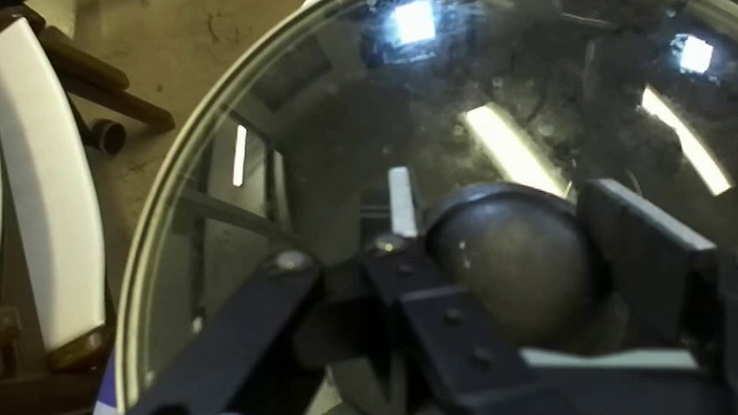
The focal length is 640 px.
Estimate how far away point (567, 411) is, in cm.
7.8
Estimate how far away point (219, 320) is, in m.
0.102
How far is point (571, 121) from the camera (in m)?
0.213
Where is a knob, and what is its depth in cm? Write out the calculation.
Position in the image: (517, 262)
Endpoints: (460, 190), (589, 320)
Apparent span = √((589 − 460)² + (320 − 190)²) = 183 px
Actual span ≈ 4.2 cm
Depth = focal length × actual span / apparent span = 640 × 4.2 / 183 = 14.7 cm
